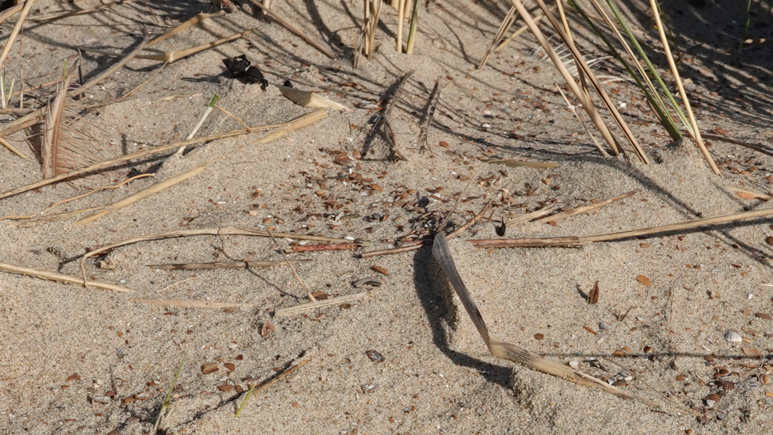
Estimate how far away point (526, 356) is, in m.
1.277
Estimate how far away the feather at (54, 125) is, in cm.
138.0
